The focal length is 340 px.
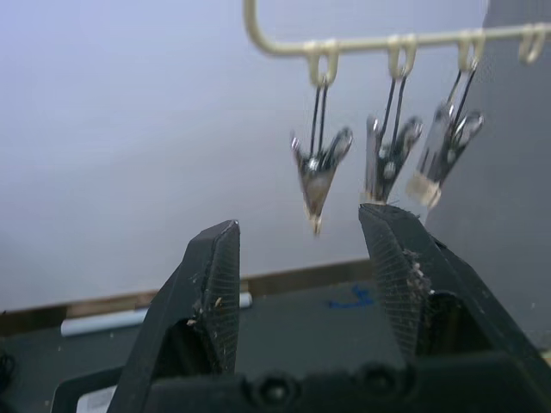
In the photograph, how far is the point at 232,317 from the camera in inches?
3.22

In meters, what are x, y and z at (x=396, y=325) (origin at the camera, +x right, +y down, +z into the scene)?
(0.028, 0.028, 0.080)

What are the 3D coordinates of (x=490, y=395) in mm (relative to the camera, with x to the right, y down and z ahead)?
(30, 26, 47)

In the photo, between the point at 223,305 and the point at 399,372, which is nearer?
the point at 399,372

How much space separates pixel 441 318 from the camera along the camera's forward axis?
6.6cm

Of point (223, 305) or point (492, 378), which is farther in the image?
point (223, 305)

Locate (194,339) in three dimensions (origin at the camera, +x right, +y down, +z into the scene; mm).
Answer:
(-16, 26, 66)

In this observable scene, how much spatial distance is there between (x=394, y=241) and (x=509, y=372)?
1.28 inches

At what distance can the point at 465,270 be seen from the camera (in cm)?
6.9

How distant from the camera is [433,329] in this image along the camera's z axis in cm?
6.8

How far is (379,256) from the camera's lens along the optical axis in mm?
87

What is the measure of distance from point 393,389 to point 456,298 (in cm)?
2.3

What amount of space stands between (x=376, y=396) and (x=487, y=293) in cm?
3.2

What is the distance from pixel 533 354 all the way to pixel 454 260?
2.0cm

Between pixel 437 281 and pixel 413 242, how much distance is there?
0.037 feet

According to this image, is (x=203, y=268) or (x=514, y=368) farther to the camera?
(x=203, y=268)

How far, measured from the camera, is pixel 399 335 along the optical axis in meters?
0.078

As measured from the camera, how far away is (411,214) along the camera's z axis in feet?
0.278

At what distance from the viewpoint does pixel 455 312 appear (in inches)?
2.55

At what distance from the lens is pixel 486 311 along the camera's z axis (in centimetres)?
6.2
